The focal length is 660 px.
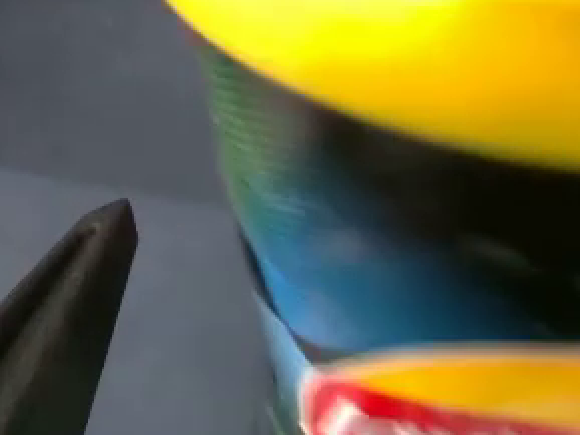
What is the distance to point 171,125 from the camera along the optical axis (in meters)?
0.34

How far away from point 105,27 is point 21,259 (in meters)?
0.17

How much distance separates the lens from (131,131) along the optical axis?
0.34 metres

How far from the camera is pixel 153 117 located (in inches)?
13.69

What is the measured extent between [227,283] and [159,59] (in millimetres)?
164

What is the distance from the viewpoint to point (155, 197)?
1.011 feet

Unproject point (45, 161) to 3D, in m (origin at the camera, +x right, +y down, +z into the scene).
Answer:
(-0.114, -0.026, 0.325)

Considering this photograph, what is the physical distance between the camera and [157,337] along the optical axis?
10.11 inches

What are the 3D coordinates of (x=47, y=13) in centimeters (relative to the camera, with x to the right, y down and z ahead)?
(-14.2, -12.1, 41.1)

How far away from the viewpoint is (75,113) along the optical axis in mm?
348

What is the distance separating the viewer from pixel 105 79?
368mm

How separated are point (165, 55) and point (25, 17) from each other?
0.09 m

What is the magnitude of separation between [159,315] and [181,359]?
23mm

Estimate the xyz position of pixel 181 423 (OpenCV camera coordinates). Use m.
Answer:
(-0.037, 0.073, 0.233)

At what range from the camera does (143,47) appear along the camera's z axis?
0.39 m

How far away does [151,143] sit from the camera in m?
0.33

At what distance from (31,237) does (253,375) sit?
11.8 cm
